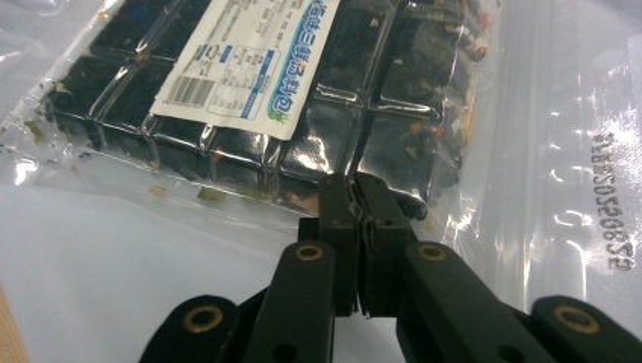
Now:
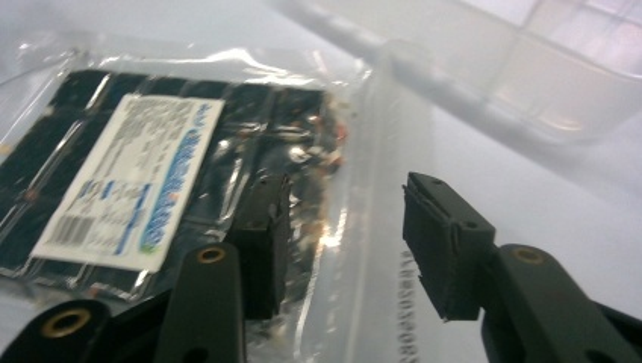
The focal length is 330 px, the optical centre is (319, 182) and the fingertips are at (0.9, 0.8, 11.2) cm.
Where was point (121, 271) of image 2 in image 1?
[251, 134]
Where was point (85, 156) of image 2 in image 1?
[197, 20]
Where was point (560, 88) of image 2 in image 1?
out of view
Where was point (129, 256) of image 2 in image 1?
[257, 120]
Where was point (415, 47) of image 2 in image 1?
out of view
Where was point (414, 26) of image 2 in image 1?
out of view
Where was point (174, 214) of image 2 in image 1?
[303, 84]
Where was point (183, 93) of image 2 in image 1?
out of view
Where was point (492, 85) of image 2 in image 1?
out of view
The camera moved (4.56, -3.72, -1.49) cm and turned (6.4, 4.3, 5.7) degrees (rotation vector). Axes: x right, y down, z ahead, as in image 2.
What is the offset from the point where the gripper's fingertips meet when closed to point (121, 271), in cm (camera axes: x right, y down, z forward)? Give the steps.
In image 1: (251, 134)
Lens distortion: small
Corrected for the turn = (251, 134) rotated by (-6.4, -4.3, -5.7) degrees = (223, 179)
Parallax in x = 223 − 121 = 102 px
Pixels from centre = 223 − 319 = -96 px
Depth = (focal length × move right − pixels from centre × move ahead) / parallax = (330 × 4.56 − (-96) × (-1.49)) / 102 = (1504.8 − 143.04) / 102 = 1361.76 / 102 = 13.4 cm
Right of the camera = (x − centre x) × depth / focal length = (121 − 319) × 13.4 / 330 = -8.0 cm
Down from the camera = (y − centre y) × depth / focal length = (271 − 182) × 13.4 / 330 = 3.6 cm
Offset = (right, down, depth) − fingertips = (-8.0, 3.6, 13.4) − (0.9, 0.8, 11.2) = (-8.9, 2.8, 2.2) cm
Between the fingers? no
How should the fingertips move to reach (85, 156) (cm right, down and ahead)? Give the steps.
In image 1: (197, 20)
Lens distortion: small
Corrected for the turn = (197, 20) rotated by (-6.4, -4.3, -5.7) degrees = (161, 73)
Parallax in y = 73 − 156 = -83 px
Pixels from centre = 73 − 182 = -109 px
Depth = (focal length × move down − pixels from centre × move ahead) / parallax = (330 × (-3.72) − (-109) × (-1.49)) / (-83) = (-1227.6 − 162.41) / (-83) = -1390.01 / (-83) = 16.7 cm
Right of the camera ≈ -12.0 cm
Down from the camera ≈ -1.3 cm
Offset = (right, down, depth) − fingertips = (-12.0, -1.3, 16.7) − (0.9, 0.8, 11.2) = (-12.9, -2.1, 5.5) cm
Between the fingers? no
